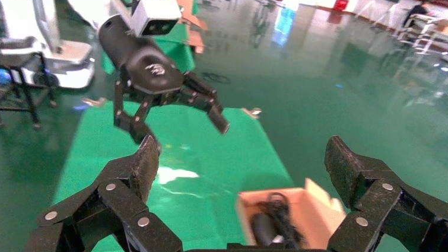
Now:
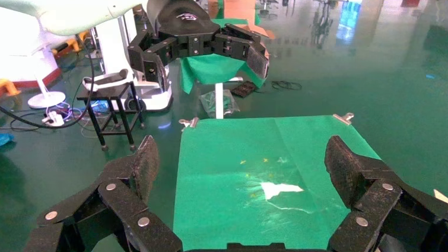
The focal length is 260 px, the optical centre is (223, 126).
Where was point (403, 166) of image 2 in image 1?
[307, 162]
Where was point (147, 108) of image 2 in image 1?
[60, 84]
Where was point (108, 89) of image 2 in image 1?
[10, 57]
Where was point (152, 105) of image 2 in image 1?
[66, 82]
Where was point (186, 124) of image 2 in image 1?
[90, 104]
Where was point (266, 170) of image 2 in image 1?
[166, 156]
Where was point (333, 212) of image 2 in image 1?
[221, 197]
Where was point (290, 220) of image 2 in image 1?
[179, 204]
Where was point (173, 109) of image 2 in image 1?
[93, 90]
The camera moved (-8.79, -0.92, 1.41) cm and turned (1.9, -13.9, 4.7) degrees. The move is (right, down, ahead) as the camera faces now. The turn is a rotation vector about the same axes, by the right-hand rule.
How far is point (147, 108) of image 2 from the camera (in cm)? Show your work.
Same point in image 1: (60, 84)
Lens distortion: small
Corrected for the turn = (60, 84) rotated by (-1.9, 13.9, -4.7) degrees = (136, 106)
Shift in x = 136 - 147 = -11 px
Pixels from centre = 136 - 223 = -87 px
Depth = (focal length * move right - pixels from centre * move ahead) / shift = (260 * (-8.79) - (-87) * 1.41) / (-11) = (-2285.4 - (-122.67)) / (-11) = -2162.73 / (-11) = 196.6 cm
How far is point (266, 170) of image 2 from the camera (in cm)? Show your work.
Same point in image 1: (166, 156)
Lens distortion: small
Corrected for the turn = (166, 156) rotated by (-1.9, 13.9, -4.7) degrees = (233, 166)
Shift in x = 233 - 266 = -33 px
Pixels from centre = 233 - 223 = 10 px
Depth = (focal length * move right - pixels from centre * move ahead) / shift = (260 * (-8.79) - 10 * 1.41) / (-33) = (-2285.4 - 14.1) / (-33) = -2299.5 / (-33) = 69.7 cm
